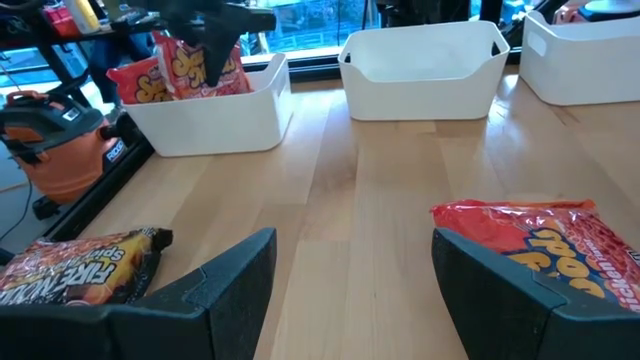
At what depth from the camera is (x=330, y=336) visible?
220 millimetres

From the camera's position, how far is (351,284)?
250 mm

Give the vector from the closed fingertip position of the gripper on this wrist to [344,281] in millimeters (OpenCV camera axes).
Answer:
(7, 57, 143)

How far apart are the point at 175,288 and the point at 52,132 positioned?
196.6 centimetres

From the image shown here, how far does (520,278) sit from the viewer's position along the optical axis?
70mm

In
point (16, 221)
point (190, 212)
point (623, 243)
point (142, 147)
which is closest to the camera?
point (623, 243)

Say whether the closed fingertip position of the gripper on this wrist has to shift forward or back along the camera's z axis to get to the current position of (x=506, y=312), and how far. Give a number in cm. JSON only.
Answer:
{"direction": "back", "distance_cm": 4.1}

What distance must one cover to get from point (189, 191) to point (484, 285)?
1.154 feet

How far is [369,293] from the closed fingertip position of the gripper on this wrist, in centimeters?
14.8

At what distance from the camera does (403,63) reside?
0.498 metres

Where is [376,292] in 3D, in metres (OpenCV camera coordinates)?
(0.040, 0.081, 0.242)

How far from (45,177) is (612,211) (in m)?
2.097

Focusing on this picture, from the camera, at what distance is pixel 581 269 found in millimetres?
180

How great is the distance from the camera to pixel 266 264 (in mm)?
92

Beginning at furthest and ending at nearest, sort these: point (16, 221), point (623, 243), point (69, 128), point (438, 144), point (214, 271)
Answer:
point (16, 221)
point (69, 128)
point (438, 144)
point (623, 243)
point (214, 271)

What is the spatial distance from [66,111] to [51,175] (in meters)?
0.327

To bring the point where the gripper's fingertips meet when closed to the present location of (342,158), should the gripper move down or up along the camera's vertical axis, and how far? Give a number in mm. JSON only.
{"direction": "up", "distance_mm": 48}

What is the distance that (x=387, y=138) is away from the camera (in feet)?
1.309

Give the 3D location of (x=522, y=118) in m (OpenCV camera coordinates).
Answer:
(0.245, -0.080, 0.393)

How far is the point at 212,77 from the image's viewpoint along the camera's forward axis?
397 mm

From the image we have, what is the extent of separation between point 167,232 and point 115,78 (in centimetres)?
20.9

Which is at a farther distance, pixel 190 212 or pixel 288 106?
pixel 288 106

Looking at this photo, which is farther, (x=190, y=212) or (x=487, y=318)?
(x=190, y=212)

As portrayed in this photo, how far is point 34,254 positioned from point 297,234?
0.221 m

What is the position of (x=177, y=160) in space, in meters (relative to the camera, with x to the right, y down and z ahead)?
(-0.191, -0.030, 0.425)

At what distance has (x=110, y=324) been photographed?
36 mm

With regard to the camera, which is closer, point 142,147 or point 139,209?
point 139,209
